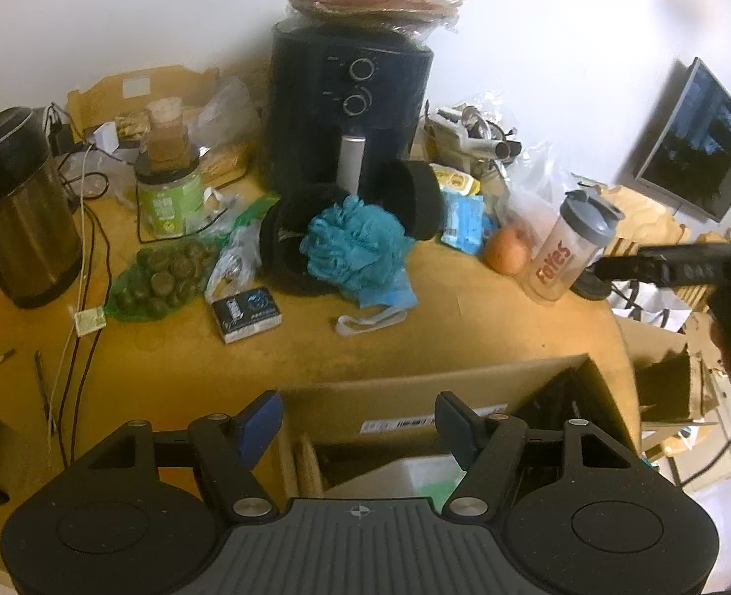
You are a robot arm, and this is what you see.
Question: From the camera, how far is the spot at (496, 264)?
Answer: 56.1 cm.

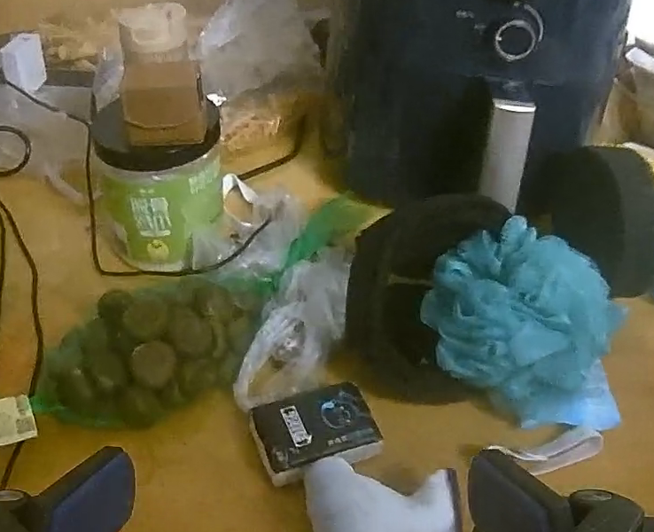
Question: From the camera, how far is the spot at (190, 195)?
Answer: 48.3 cm.

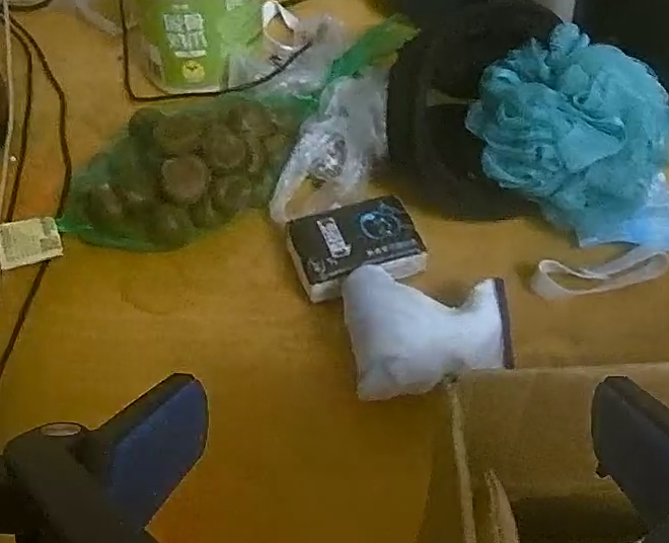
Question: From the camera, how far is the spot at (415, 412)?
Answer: 40.0 cm.

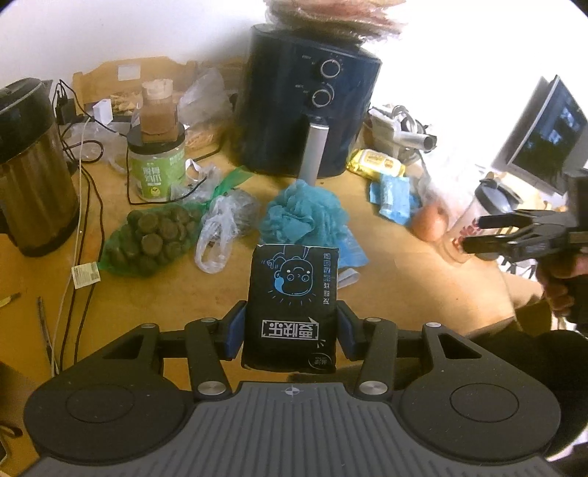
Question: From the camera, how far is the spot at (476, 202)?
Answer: 40.8 cm.

